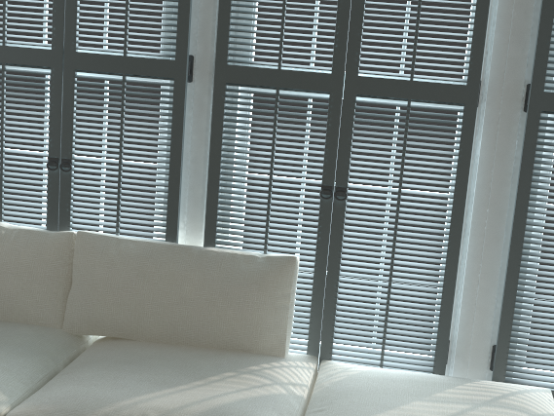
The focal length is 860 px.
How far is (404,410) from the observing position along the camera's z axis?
2497mm

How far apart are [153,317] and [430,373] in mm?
957

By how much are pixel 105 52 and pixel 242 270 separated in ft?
2.92

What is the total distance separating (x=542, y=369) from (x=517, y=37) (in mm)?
1090

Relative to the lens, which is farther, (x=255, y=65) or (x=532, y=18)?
(x=255, y=65)

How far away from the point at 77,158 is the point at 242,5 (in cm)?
78

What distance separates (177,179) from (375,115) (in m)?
0.70

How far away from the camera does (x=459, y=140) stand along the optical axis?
2.78 m

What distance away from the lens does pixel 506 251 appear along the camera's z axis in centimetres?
286

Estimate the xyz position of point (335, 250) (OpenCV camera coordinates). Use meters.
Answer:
(0.20, 0.14, 2.90)

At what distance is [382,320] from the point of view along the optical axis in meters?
2.91

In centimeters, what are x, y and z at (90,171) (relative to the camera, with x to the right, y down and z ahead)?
(-65, -12, 299)

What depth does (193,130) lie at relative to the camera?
9.73ft

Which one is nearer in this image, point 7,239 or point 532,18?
point 532,18

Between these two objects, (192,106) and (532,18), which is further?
(192,106)

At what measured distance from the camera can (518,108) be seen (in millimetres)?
2775

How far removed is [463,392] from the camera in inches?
104

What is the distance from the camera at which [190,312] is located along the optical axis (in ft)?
9.36

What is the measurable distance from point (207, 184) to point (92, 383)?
2.55 feet

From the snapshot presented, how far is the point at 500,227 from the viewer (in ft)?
9.35

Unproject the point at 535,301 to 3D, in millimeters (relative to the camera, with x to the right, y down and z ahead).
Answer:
(853, 308, 2827)
